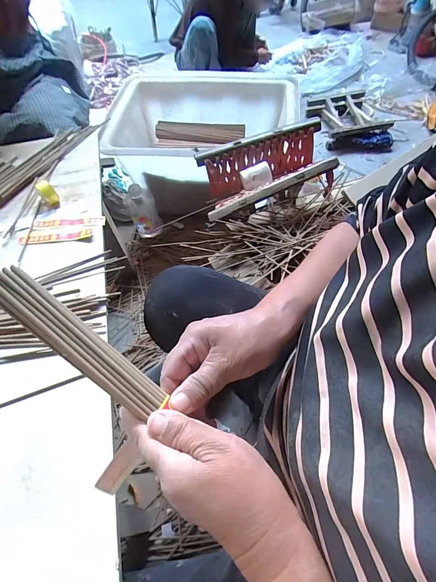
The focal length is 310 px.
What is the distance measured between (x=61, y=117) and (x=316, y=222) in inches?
26.84

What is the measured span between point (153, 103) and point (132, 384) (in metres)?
1.13

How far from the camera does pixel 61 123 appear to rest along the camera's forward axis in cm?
76.3

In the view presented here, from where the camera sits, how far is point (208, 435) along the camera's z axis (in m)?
0.20

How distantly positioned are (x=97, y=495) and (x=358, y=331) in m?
0.31

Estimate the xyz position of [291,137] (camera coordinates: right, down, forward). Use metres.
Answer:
(0.176, -0.369, 0.752)

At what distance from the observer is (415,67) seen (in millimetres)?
1549

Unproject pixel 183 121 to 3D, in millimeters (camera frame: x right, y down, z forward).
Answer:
(-123, -597, 1101)

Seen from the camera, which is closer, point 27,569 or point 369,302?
point 369,302

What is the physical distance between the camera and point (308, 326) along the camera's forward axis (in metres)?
0.26

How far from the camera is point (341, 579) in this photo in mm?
164

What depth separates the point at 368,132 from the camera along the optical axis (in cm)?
125.4

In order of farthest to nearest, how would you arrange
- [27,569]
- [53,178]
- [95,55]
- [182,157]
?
[95,55]
[182,157]
[53,178]
[27,569]

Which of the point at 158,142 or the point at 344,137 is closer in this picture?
the point at 158,142

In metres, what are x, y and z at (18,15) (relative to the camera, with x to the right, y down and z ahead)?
(-0.398, -0.550, 0.626)

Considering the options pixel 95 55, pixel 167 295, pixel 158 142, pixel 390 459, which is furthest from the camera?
pixel 95 55

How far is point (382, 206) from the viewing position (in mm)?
292

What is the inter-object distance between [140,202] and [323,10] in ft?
6.08

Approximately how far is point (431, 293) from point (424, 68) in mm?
1969

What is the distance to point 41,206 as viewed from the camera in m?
0.58

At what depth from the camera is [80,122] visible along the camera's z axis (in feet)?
2.80

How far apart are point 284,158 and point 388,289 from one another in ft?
2.21

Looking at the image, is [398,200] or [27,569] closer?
[398,200]
